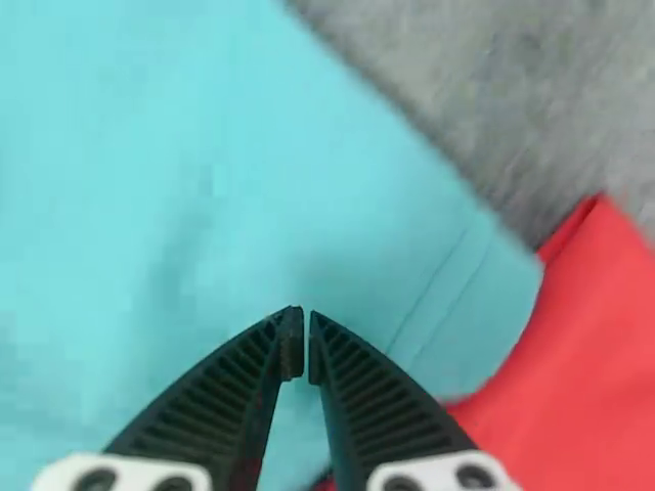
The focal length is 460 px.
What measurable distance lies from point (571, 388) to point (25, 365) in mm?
175

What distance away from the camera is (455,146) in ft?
0.503

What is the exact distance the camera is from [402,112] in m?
0.148

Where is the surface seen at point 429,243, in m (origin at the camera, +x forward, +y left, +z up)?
(0.158, -0.031, 0.001)

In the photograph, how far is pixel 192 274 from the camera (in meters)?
0.145

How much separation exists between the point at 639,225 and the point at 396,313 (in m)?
0.101

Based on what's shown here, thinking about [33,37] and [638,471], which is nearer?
[33,37]

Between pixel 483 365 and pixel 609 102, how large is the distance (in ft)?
0.336

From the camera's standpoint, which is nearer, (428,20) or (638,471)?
(428,20)

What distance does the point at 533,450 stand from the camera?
158mm

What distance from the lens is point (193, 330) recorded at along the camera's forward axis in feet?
0.486

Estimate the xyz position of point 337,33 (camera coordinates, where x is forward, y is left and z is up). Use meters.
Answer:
(0.140, 0.000, 0.064)

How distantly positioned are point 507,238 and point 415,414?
0.093 m

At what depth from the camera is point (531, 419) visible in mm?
156

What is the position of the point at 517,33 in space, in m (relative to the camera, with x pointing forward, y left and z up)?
(0.150, -0.058, 0.069)

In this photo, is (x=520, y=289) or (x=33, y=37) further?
(x=520, y=289)

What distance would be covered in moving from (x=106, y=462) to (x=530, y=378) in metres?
0.130

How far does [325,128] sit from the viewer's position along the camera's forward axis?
0.474 ft

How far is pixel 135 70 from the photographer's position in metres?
0.131

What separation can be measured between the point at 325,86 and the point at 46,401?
0.430ft

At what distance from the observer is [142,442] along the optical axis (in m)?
0.081
